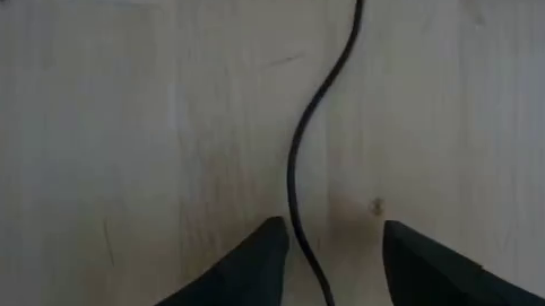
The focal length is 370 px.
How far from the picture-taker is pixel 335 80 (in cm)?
10.7

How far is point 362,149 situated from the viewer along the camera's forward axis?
0.352ft

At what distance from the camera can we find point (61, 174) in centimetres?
10.0

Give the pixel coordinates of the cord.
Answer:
[294,156]

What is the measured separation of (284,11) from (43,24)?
64mm

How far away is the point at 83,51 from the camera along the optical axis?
0.335ft

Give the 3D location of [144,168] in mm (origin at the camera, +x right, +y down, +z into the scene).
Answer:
(-35, 4, 102)

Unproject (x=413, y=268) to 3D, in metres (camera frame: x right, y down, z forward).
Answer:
(0.031, 0.025, 0.078)

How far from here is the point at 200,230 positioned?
0.103 meters

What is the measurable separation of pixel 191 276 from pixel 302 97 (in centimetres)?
5.9

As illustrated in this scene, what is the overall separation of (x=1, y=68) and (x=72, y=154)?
2.8 cm

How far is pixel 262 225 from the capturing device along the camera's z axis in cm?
10.0

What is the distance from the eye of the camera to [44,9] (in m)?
0.102

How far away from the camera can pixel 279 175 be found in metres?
0.105

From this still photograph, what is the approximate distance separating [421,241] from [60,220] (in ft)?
0.305
